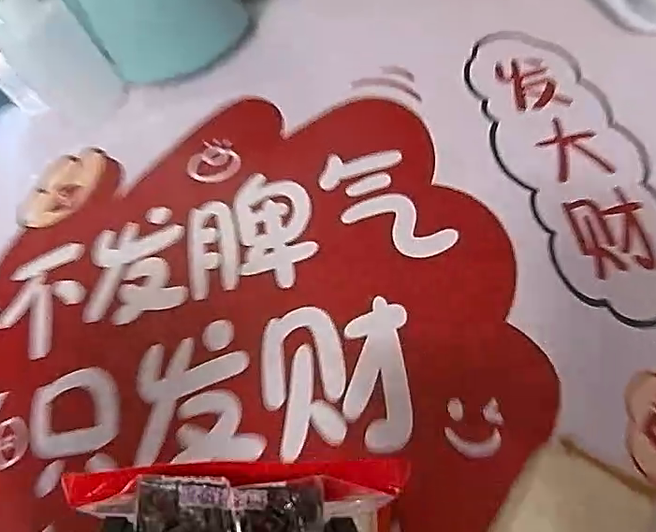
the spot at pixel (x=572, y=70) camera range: 332 millimetres
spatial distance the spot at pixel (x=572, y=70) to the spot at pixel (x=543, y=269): 156 millimetres
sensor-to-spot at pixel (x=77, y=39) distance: 384 millimetres
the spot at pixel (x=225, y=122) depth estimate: 376 millimetres
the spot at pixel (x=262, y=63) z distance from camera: 404 millimetres
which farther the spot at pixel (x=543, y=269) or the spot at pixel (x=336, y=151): the spot at pixel (x=336, y=151)
